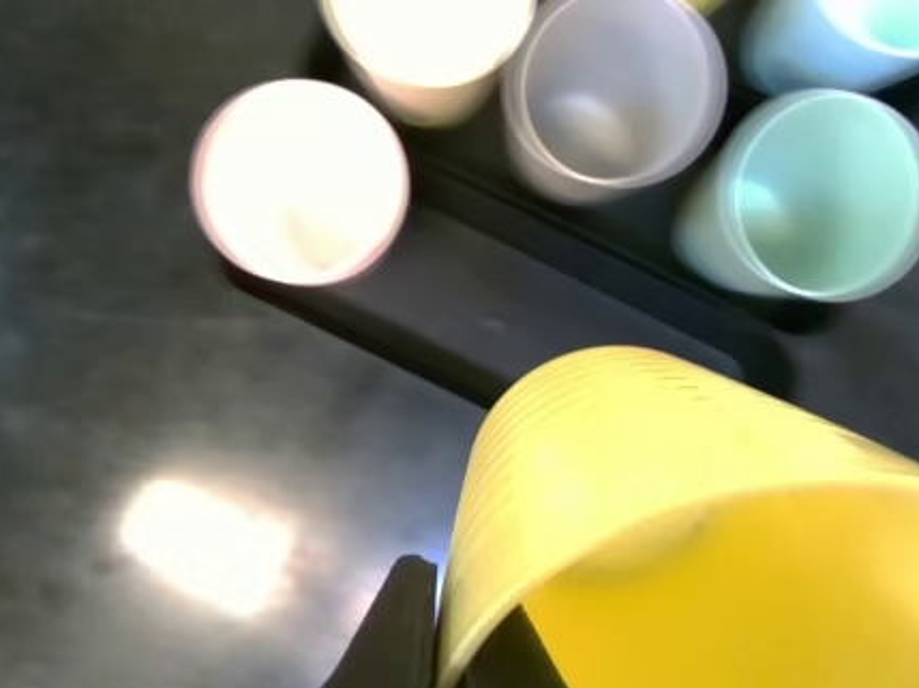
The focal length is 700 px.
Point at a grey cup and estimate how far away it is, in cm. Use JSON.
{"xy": [615, 91], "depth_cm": 30.7}
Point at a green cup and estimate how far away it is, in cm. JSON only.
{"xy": [810, 193], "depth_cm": 30.2}
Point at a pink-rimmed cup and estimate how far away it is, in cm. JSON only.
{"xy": [300, 183], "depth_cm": 29.1}
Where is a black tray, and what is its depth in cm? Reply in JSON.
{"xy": [583, 324], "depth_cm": 35.1}
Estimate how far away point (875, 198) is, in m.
0.280
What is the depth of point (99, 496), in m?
0.347
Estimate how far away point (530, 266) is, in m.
0.350
